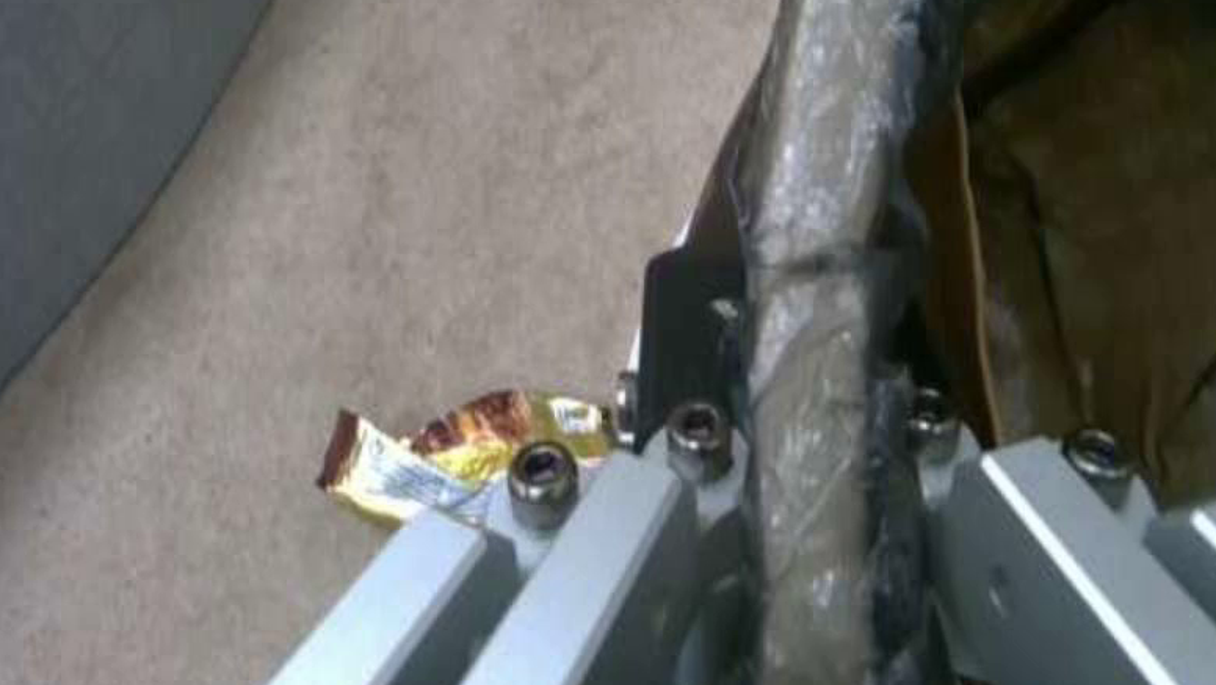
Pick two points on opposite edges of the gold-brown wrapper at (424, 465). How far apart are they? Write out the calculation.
Real span ≈ 18.0 cm
Edge pixels: (317, 479), (610, 441)
Span in pixels = √((610 - 317)² + (479 - 441)²) = 295 px
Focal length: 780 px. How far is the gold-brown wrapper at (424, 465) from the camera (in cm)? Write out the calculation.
Distance = focal length × real span / span in pixels = 780 × 18.0 / 295 = 47.6 cm
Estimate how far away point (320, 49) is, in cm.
73.3
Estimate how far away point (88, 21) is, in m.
0.57
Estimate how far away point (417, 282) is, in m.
0.59
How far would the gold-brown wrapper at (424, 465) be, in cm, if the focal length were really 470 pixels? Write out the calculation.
Distance = focal length × real span / span in pixels = 470 × 18.0 / 295 = 28.7 cm
